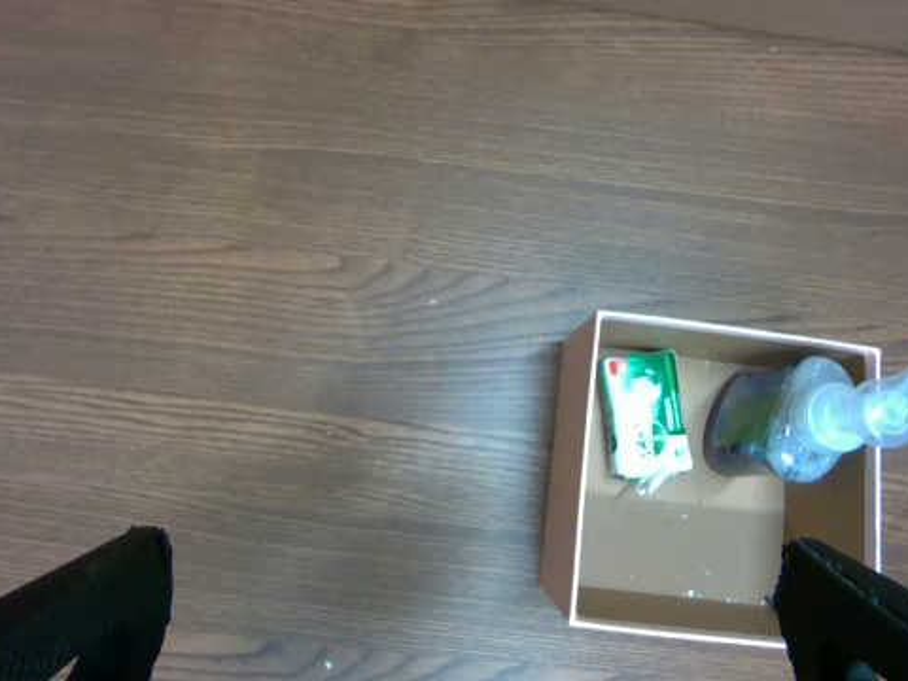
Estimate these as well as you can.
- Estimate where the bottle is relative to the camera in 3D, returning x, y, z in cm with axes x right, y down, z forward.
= (18.8, 4.4, 37.1)
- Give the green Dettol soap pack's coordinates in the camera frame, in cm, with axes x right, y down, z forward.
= (11.5, 3.2, 44.6)
